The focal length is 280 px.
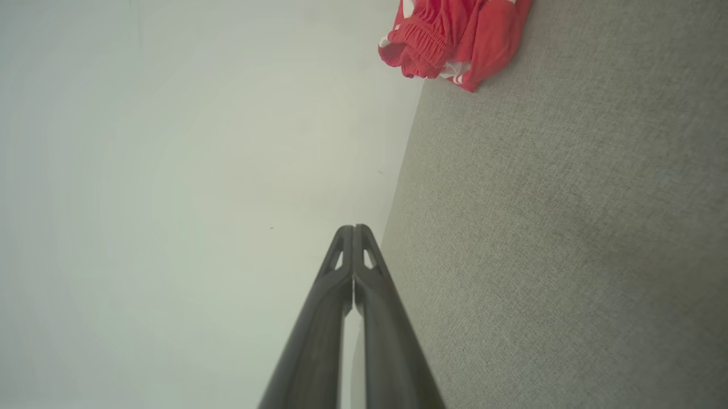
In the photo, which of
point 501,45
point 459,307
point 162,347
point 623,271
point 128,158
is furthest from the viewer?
point 162,347

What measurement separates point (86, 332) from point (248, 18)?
32.39 inches

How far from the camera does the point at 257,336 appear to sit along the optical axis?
0.721m

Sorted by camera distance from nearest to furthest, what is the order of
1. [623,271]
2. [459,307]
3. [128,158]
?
[623,271] < [459,307] < [128,158]

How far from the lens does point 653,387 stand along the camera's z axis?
11.8cm

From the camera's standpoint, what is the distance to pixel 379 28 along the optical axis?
528 millimetres

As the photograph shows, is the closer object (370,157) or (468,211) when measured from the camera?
(468,211)

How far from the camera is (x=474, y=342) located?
23.5 cm

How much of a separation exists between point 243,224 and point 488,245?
571mm

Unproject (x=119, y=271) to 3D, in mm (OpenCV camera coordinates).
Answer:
(-563, 103, 626)

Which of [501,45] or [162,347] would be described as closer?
[501,45]

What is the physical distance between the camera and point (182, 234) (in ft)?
2.004

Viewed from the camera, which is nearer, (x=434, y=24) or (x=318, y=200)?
(x=434, y=24)

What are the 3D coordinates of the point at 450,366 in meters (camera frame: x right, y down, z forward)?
(0.081, 0.133, 0.262)

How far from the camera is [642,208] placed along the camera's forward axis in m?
0.130

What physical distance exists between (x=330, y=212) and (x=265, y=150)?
0.655 ft

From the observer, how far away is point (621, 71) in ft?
0.479

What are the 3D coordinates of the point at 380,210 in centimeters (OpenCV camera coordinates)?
(3.9, -4.0, 68.9)

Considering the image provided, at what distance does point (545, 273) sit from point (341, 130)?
0.518m

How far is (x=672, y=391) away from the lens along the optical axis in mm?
111

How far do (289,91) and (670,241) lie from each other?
0.602m

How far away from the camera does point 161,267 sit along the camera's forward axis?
2.083 ft

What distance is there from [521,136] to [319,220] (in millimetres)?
528
